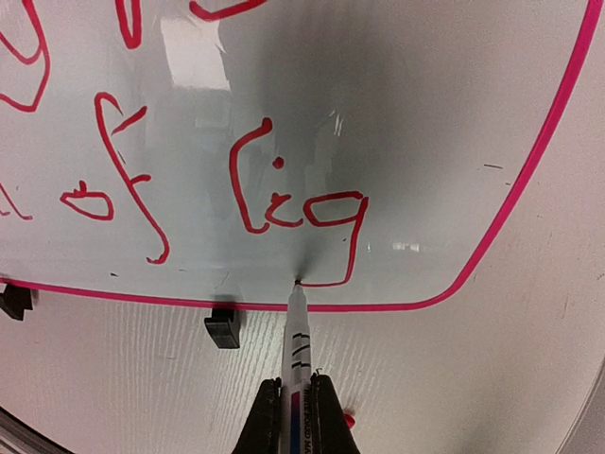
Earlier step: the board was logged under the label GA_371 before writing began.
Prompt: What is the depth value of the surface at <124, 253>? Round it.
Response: Roughly 14cm.

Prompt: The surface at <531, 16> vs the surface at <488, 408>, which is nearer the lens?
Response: The surface at <531, 16>.

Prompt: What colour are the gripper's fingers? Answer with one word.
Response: Black

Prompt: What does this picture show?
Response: A gripper holds a pen with its tip against a pale board with handwriting on it and a pinkish-red line around its edge.

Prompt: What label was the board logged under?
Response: The board was logged under the label GA_371.

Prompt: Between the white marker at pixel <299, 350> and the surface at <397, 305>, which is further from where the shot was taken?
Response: The surface at <397, 305>.

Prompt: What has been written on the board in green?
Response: The handwriting on the board is red, not green.

